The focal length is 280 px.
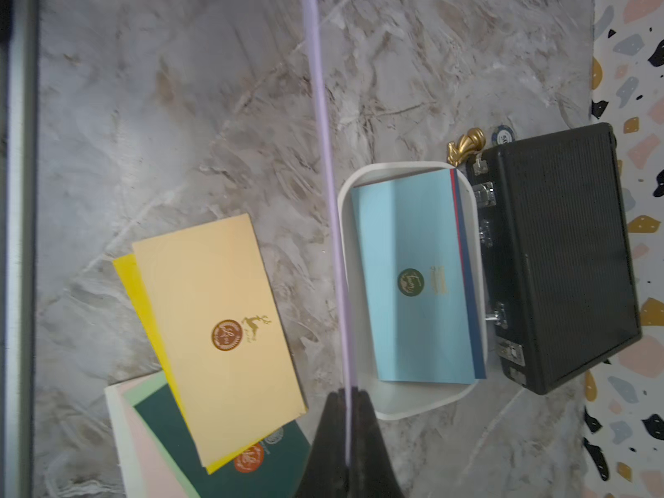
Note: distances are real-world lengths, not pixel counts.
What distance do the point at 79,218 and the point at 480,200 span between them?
1.411 ft

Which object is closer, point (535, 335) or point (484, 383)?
point (535, 335)

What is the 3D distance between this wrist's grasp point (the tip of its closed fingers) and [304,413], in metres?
0.267

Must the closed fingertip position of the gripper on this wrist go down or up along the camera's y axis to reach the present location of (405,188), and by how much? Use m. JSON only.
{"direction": "up", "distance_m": 0.111}

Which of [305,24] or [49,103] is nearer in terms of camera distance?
[49,103]

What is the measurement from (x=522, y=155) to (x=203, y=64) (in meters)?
0.370

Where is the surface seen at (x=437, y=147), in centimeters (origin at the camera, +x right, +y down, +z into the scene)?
(14.2, -12.7, 36.5)

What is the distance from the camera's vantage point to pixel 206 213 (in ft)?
0.988

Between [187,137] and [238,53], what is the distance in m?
0.102

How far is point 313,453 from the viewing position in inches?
2.67

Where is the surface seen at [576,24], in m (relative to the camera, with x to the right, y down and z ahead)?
(0.394, -0.337, 0.422)

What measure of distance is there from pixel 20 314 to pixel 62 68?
21.2 centimetres

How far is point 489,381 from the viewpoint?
39.1 centimetres

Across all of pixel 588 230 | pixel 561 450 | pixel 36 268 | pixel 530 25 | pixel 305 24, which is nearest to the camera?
pixel 36 268

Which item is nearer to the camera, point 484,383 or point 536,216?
point 536,216

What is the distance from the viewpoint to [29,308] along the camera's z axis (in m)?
0.269

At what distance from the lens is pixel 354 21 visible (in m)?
0.334

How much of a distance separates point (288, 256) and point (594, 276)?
15.83 inches

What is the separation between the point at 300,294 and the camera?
0.326 meters

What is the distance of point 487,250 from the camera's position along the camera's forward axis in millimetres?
360

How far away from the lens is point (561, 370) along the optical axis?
0.339 m

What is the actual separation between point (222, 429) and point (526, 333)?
36.6 centimetres

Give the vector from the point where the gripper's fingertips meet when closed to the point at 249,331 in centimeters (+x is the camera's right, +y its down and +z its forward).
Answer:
(-9.6, 3.3, 21.5)

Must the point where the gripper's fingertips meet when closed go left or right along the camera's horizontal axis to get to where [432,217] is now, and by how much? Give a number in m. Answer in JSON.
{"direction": "right", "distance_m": 0.101}

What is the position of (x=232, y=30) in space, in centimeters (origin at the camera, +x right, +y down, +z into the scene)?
(-10.6, -21.8, 30.4)

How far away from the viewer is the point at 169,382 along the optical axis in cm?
29.3

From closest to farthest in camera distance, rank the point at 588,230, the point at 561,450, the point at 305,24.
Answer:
the point at 305,24 < the point at 588,230 < the point at 561,450
